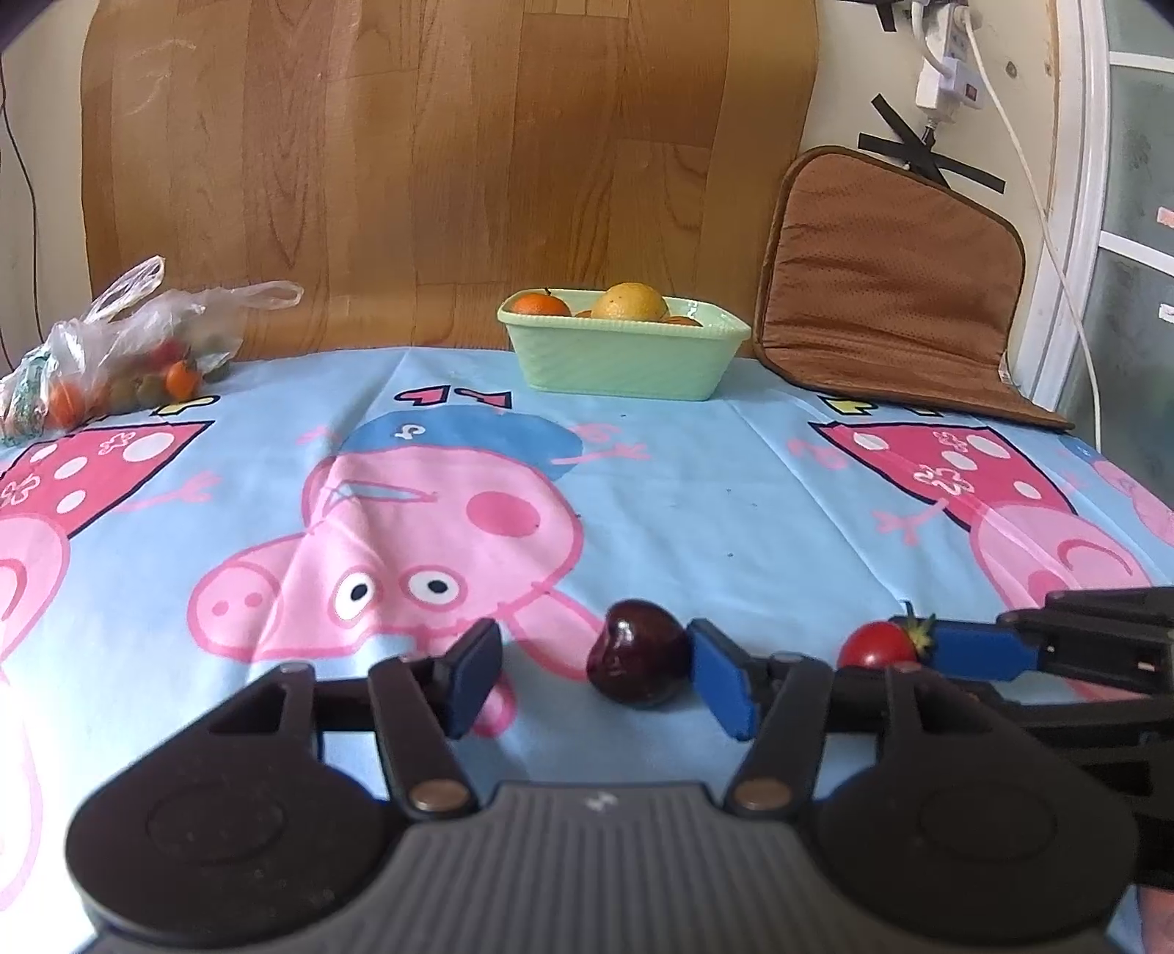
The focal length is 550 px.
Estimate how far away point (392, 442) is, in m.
0.277
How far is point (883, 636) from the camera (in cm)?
14.4
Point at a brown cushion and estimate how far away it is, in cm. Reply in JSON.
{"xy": [890, 286], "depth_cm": 49.4}
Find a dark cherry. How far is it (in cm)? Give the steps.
Pixel: (642, 654)
Edge pixels: (623, 703), (663, 609)
Span in the image = sqrt((663 - 623)^2 + (703 - 609)^2) = 102 px
Real span: about 2.8 cm
Depth = focal length * real span / span in the image = 550 * 2.8 / 102 = 15.1 cm
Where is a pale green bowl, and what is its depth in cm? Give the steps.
Pixel: (572, 356)
Edge pixels: (511, 339), (735, 352)
Span in the image = sqrt((735 - 511)^2 + (352 - 339)^2) = 224 px
Real span: about 14.8 cm
Depth = focal length * real span / span in the image = 550 * 14.8 / 224 = 36.3 cm
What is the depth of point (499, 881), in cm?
4.3
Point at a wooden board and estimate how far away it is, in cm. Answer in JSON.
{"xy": [413, 160], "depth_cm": 38.9}
